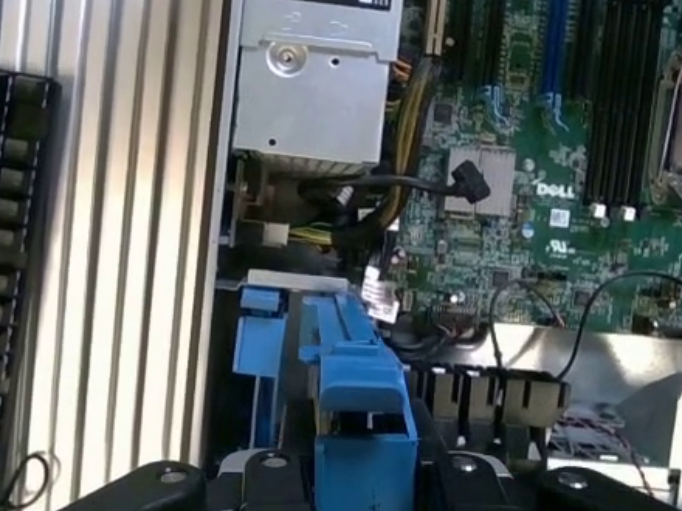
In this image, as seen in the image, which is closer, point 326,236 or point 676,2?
point 326,236

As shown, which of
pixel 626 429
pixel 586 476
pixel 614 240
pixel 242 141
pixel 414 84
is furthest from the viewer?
pixel 614 240

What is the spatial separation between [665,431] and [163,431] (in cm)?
32.4

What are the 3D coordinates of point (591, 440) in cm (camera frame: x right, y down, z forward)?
(15.8, 11.7, 39.2)

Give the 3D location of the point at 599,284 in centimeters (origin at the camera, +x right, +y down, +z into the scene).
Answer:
(17.9, 2.0, 43.2)

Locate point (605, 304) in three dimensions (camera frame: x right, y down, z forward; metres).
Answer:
(0.183, 0.034, 0.433)

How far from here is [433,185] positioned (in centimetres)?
33.4

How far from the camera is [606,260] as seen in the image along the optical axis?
0.431m

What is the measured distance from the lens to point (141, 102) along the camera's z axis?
41.7 centimetres

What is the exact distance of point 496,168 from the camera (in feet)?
1.348

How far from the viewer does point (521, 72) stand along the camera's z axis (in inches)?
16.42

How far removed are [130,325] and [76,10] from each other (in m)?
0.224

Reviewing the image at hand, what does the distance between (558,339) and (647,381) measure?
3.02 inches

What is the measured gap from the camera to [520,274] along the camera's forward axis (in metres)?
0.427

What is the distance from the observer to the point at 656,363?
454mm

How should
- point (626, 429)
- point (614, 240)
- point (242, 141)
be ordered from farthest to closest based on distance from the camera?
point (614, 240), point (626, 429), point (242, 141)

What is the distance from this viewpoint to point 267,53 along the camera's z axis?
0.843 feet

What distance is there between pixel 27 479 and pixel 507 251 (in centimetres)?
37.7

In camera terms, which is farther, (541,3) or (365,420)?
(541,3)

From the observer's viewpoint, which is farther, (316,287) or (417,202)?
(417,202)

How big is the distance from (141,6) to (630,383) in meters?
0.440

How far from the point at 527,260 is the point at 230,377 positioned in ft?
0.741

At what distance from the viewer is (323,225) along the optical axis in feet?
1.139
